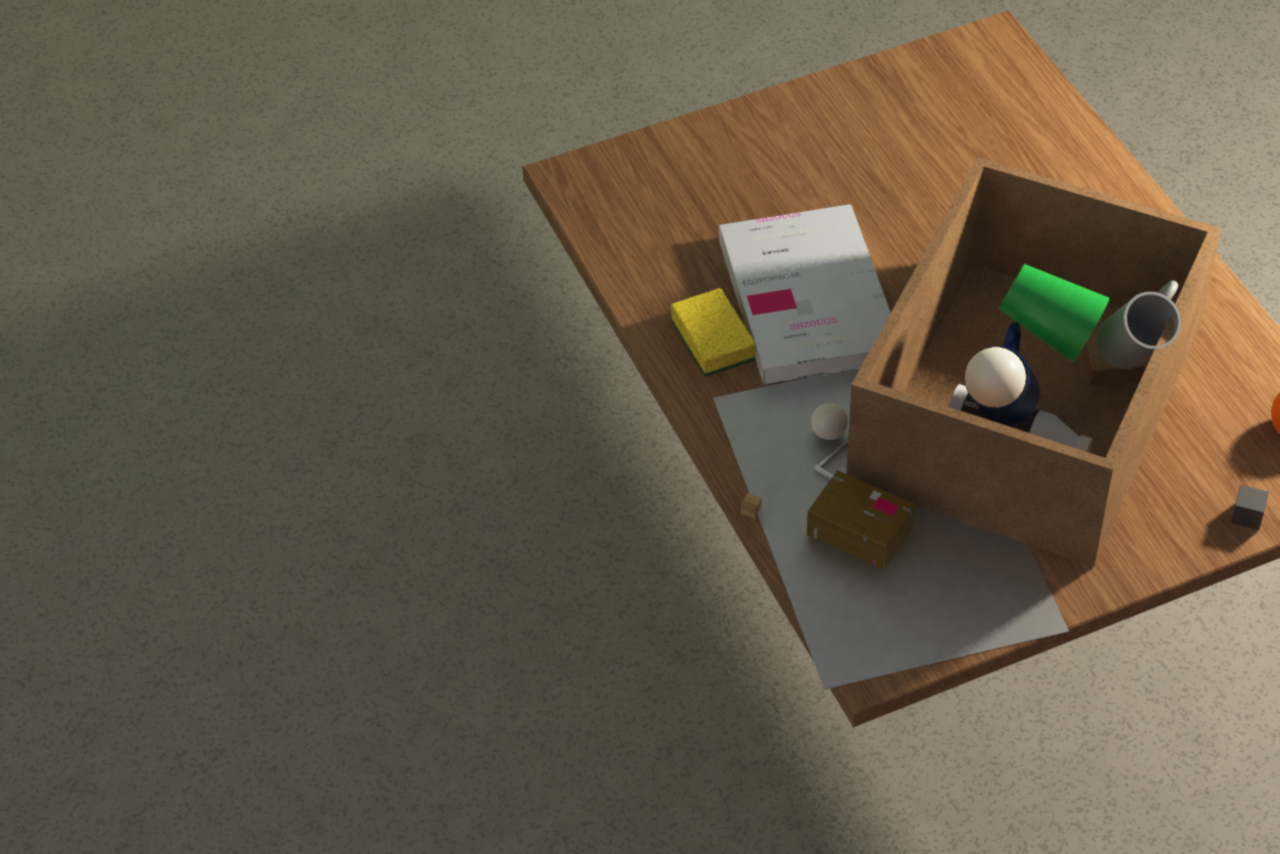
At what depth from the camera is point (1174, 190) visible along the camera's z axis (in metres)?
3.959

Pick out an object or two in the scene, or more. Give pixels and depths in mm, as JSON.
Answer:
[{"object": "block", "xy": [1249, 507], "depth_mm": 2708}, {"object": "book", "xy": [805, 291], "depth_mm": 2951}]

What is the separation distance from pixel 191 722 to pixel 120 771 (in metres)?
0.117

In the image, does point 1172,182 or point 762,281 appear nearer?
point 762,281

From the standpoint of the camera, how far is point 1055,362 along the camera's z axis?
289.7 centimetres

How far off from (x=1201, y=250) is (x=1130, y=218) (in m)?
0.100

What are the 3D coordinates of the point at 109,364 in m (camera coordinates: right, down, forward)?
(-0.830, -0.098, 3.772)

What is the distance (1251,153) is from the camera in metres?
4.012

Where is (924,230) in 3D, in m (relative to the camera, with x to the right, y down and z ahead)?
(0.360, -0.249, 3.055)

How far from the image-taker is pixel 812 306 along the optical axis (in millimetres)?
2935

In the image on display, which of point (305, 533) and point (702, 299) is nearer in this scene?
point (702, 299)

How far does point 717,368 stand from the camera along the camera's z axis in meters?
2.899

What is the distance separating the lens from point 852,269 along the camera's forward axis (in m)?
2.974

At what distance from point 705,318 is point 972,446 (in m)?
0.427

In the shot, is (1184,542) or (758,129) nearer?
(1184,542)

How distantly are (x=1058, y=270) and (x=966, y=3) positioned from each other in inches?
57.06

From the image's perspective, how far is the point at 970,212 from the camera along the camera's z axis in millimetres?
2896

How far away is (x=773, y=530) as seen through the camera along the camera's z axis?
2.745m
